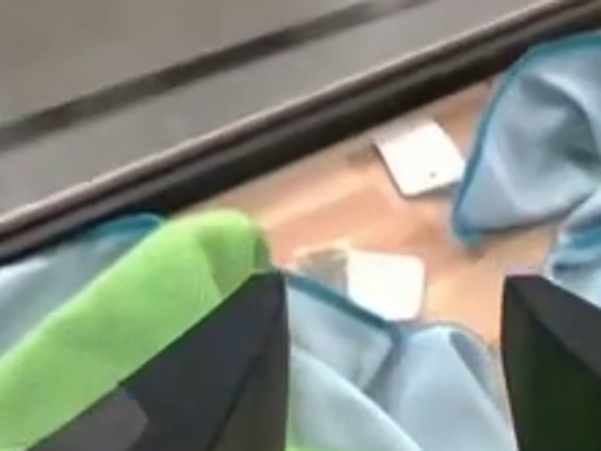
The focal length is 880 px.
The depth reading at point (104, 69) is 1.91 m.
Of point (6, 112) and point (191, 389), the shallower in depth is point (191, 389).
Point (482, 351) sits 0.36 m from the camera.
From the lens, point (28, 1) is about 2.09 m away.
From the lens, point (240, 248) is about 0.34 m away.
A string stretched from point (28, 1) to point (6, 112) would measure 0.42 m.
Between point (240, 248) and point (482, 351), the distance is 0.11 m.
